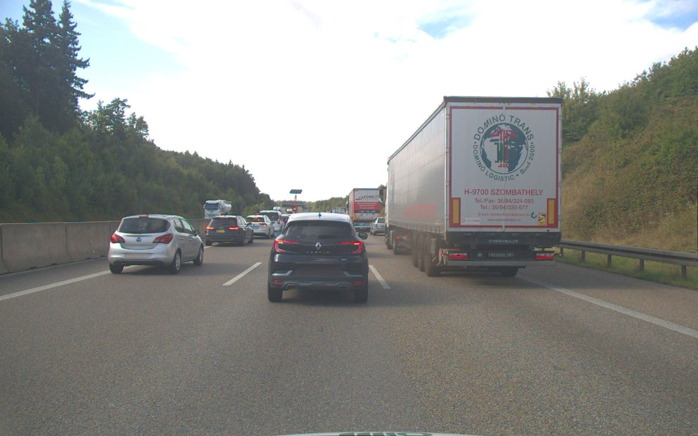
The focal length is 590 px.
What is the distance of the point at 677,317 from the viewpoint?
30.4 feet

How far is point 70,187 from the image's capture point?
228 feet

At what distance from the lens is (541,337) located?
25.1ft

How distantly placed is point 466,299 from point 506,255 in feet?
7.50

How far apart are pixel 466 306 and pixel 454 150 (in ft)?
12.5

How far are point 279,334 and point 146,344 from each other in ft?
5.42

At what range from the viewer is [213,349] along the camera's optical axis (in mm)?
6735

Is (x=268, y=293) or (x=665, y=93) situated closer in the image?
(x=268, y=293)

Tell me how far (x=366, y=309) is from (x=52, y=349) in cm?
486

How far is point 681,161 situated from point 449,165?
17.7 metres

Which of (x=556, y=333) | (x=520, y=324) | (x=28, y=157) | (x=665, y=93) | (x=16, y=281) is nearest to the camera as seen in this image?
(x=556, y=333)

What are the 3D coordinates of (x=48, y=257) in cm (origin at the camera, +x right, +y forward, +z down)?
(-867, 1663, 116)

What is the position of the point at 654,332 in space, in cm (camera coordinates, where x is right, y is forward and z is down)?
(411, 806, 155)

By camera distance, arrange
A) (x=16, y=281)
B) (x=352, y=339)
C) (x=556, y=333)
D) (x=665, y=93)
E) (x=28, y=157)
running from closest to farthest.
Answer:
1. (x=352, y=339)
2. (x=556, y=333)
3. (x=16, y=281)
4. (x=665, y=93)
5. (x=28, y=157)

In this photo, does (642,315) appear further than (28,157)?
No

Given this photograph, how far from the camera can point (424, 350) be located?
22.3 feet

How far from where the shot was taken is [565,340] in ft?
24.5

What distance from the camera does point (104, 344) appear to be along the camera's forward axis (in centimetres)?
689

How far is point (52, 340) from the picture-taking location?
7.10 meters

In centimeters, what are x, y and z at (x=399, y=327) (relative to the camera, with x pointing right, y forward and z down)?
(62, 812, 149)

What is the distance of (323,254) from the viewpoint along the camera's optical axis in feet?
32.1

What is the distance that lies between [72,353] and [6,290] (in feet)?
20.9
